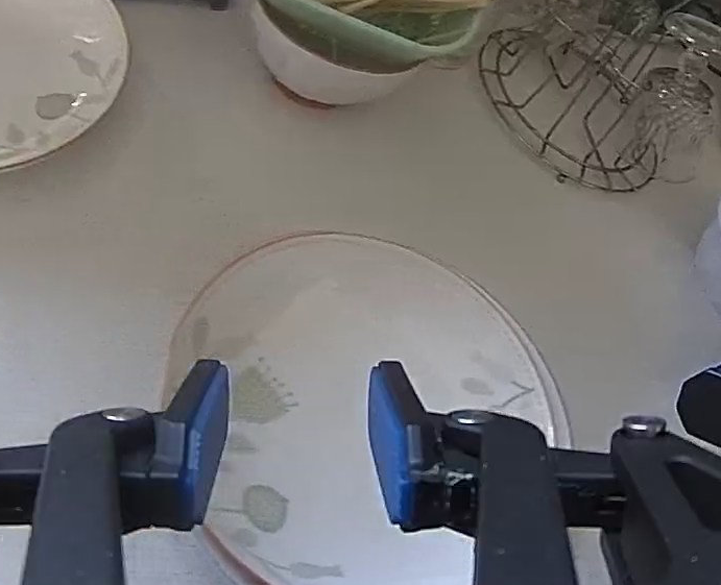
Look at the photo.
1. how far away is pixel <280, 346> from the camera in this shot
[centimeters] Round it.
~38 cm
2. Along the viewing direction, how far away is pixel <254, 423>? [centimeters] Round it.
~35 cm
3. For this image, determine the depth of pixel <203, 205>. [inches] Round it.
~16 in
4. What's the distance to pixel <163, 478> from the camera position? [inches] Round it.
~4 in
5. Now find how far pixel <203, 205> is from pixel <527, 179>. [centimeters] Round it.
~23 cm
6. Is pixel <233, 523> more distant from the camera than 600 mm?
nope
